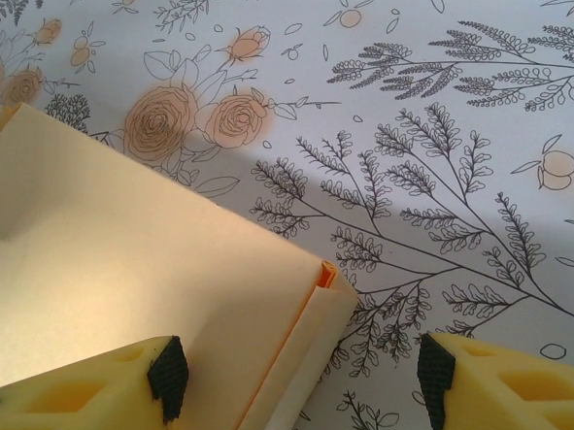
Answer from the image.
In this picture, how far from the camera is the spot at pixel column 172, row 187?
115 mm

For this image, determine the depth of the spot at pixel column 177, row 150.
170 mm

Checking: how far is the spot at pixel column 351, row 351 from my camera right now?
123 mm

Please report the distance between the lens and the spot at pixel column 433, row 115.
135 mm

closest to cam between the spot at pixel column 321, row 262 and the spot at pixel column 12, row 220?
the spot at pixel column 321, row 262

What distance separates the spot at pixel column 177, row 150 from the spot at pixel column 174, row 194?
62 mm

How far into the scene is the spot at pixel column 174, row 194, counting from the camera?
114 mm

